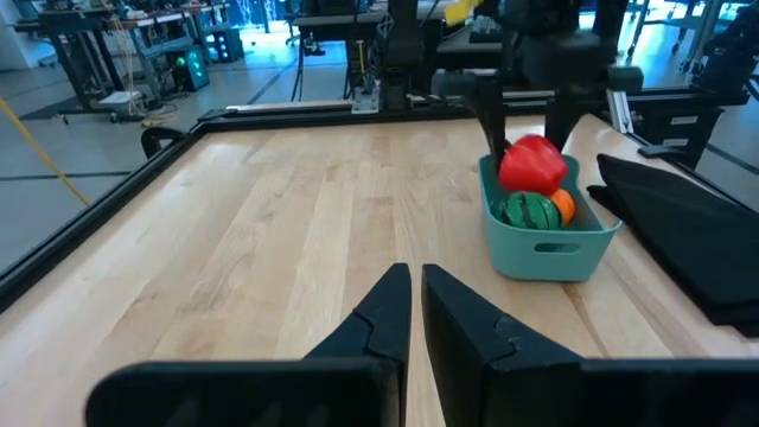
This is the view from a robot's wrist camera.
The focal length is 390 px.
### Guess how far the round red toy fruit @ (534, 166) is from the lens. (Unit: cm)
I'd say 33.6 cm.

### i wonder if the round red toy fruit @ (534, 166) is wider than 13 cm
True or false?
false

